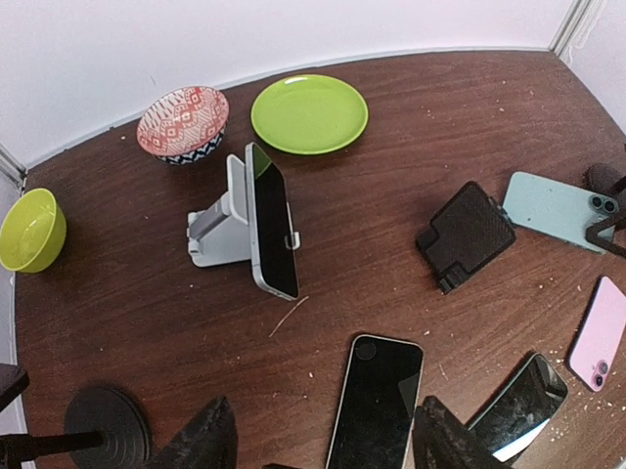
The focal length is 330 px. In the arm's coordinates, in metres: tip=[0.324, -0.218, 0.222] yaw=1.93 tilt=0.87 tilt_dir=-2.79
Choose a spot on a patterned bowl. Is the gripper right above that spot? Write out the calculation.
Patterned bowl: pixel (181, 127)
Going straight down, the gripper lands at: (321, 399)
Offset right in the image ≈ -0.191 m
Offset up in the image ≈ 0.319 m
Image right, in the arm's axes = (cos(yaw), sin(yaw)) = (cos(1.93), sin(1.93)) = (-0.352, 0.936)
Image up, in the arm's axes = (-sin(yaw), cos(yaw)) = (-0.936, -0.352)
Move = offset right · image right + offset up · image up = -0.191 · (-0.352, 0.936) + 0.319 · (-0.936, -0.352) = (-0.231, -0.291) m
New position = tip + move = (0.324, -0.218) + (-0.231, -0.291) = (0.093, -0.509) m
Length of the move = √((-0.231)² + (-0.291)²) = 0.372 m
Lined up (within 0.02 m)? 0.372 ≥ 0.02, so no
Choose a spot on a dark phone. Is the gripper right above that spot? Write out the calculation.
Dark phone: pixel (533, 395)
Going straight down, the gripper lands at: (321, 399)
Offset right in the image ≈ 0.224 m
Offset up in the image ≈ -0.016 m
Image right, in the arm's axes = (cos(yaw), sin(yaw)) = (cos(1.93), sin(1.93)) = (-0.352, 0.936)
Image up, in the arm's axes = (-sin(yaw), cos(yaw)) = (-0.936, -0.352)
Move = offset right · image right + offset up · image up = 0.224 · (-0.352, 0.936) + (-0.016) · (-0.936, -0.352) = (-0.064, 0.215) m
New position = tip + move = (0.324, -0.218) + (-0.064, 0.215) = (0.260, -0.003) m
Length of the move = √((-0.064)² + 0.215²) = 0.224 m
Lined up (within 0.02 m)? 0.224 ≥ 0.02, so no
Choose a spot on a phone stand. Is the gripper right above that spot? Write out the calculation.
Phone stand: pixel (220, 246)
Going straight down, the gripper lands at: (321, 399)
Offset right in the image ≈ -0.107 m
Offset up in the image ≈ 0.149 m
Image right, in the arm's axes = (cos(yaw), sin(yaw)) = (cos(1.93), sin(1.93)) = (-0.352, 0.936)
Image up, in the arm's axes = (-sin(yaw), cos(yaw)) = (-0.936, -0.352)
Move = offset right · image right + offset up · image up = -0.107 · (-0.352, 0.936) + 0.149 · (-0.936, -0.352) = (-0.102, -0.153) m
New position = tip + move = (0.324, -0.218) + (-0.102, -0.153) = (0.222, -0.371) m
Length of the move = √((-0.102)² + (-0.153)²) = 0.184 m
Lined up (within 0.02 m)? 0.184 ≥ 0.02, so no
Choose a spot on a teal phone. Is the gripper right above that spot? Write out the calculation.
Teal phone: pixel (551, 207)
Going straight down, the gripper lands at: (321, 399)
Offset right in the image ≈ 0.273 m
Offset up in the image ≈ 0.191 m
Image right, in the arm's axes = (cos(yaw), sin(yaw)) = (cos(1.93), sin(1.93)) = (-0.352, 0.936)
Image up, in the arm's axes = (-sin(yaw), cos(yaw)) = (-0.936, -0.352)
Move = offset right · image right + offset up · image up = 0.273 · (-0.352, 0.936) + 0.191 · (-0.936, -0.352) = (-0.275, 0.188) m
New position = tip + move = (0.324, -0.218) + (-0.275, 0.188) = (0.049, -0.030) m
Length of the move = √((-0.275)² + 0.188²) = 0.333 m
Lined up (within 0.02 m)? 0.333 ≥ 0.02, so no
